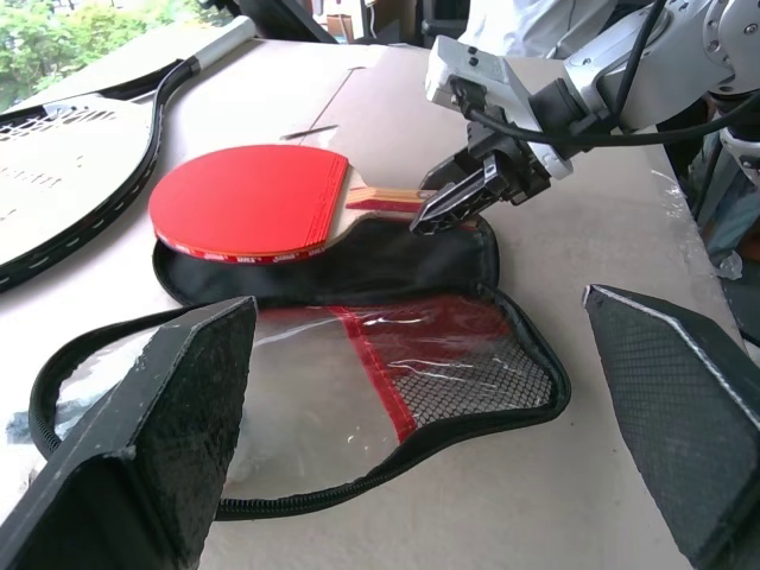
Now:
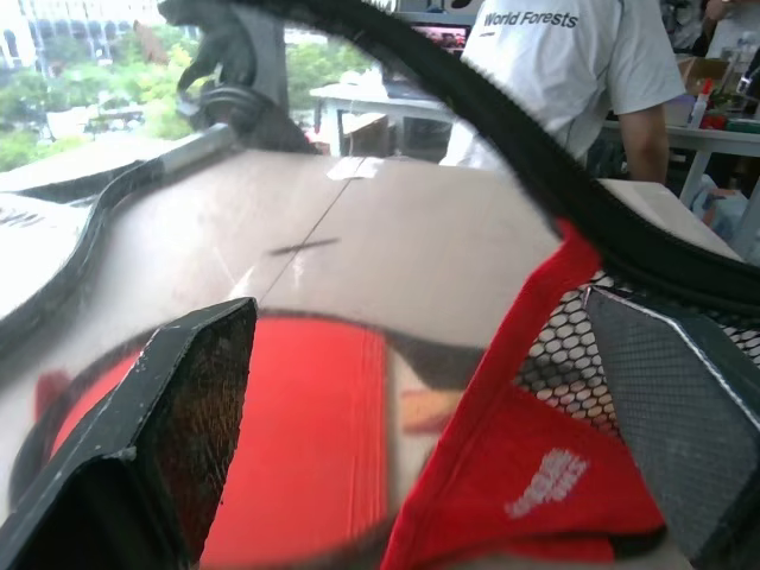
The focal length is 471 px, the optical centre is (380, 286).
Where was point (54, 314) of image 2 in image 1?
[145, 181]
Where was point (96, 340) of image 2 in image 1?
hidden
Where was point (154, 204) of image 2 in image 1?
[197, 97]
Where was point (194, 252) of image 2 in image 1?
[230, 136]
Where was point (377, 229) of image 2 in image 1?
[366, 115]
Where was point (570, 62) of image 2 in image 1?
out of view
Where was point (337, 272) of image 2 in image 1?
[332, 150]
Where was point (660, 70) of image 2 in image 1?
out of view
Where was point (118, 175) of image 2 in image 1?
[166, 72]
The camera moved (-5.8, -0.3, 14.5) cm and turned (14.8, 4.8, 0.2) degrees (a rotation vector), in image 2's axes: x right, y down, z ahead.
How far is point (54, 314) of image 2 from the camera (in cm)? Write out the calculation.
Same point in image 1: (145, 181)
Lens distortion: small
Without the rotation = (145, 181) rotated by (-14.8, -4.8, -0.2) degrees = (100, 303)
Disparity in x = 100 - 54 = 46 px
Pixels from centre = 100 - 380 = -280 px
Depth = (focal length * move right - pixels from centre * move ahead) / disparity = (471 * (-5.8) - (-280) * 14.5) / 46 = (-2731.8 - (-4060)) / 46 = 1328.2 / 46 = 28.9 cm
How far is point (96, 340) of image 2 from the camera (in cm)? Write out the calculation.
Same point in image 1: hidden, so can't triangulate
Depth ~ 26.2 cm
